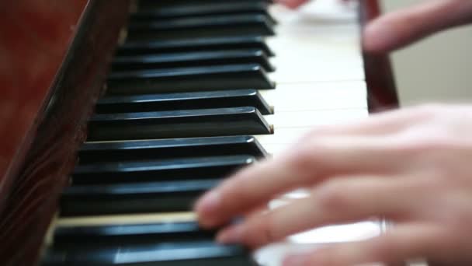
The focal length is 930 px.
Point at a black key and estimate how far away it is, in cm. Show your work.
Location: (170, 148)
Opposite edges: (78, 153), (260, 145)
Size in pixels = √((260 − 78)² + (153 − 145)²) = 182 px
Real size ≈ 8.3 cm
Depth = focal length × real size ÷ size in pixels = 930 × 8.3 ÷ 182 = 42.4 cm
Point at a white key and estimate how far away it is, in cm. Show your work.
Location: (317, 96)
Opposite edges: (263, 97), (366, 94)
Size in pixels = √((366 − 263)² + (97 − 94)²) = 103 px
Real size ≈ 5.3 cm
Depth = focal length × real size ÷ size in pixels = 930 × 5.3 ÷ 103 = 47.9 cm
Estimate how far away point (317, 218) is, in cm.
34.5
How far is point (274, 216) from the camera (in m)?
0.353
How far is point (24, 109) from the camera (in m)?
0.406
